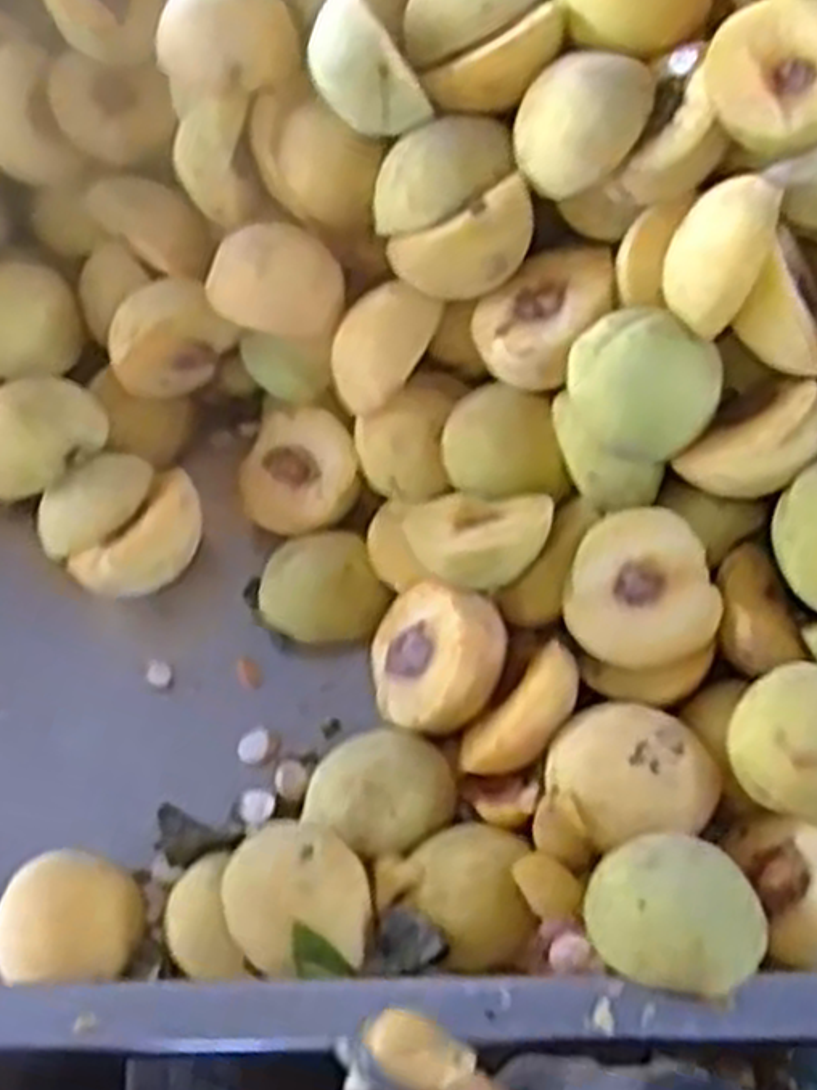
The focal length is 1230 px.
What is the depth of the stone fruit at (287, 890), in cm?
45.1
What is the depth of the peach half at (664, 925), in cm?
42.0
